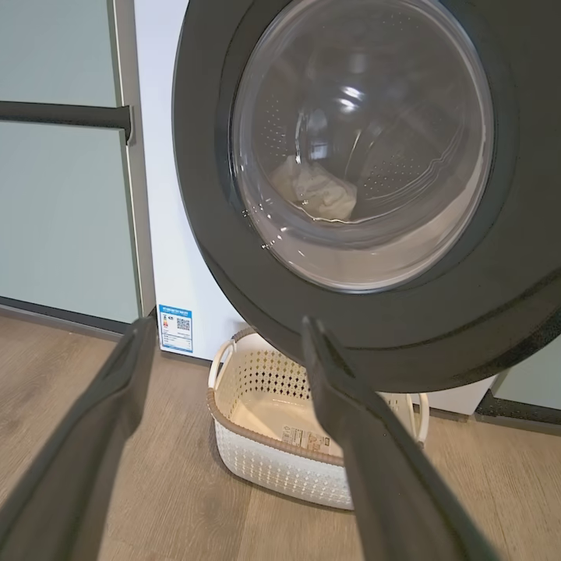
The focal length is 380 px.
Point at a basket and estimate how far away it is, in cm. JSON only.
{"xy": [278, 450], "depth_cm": 47.5}
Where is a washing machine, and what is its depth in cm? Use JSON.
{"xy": [336, 121], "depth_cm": 48.5}
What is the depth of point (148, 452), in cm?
63.8
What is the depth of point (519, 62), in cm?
22.5
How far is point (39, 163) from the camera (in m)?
0.632
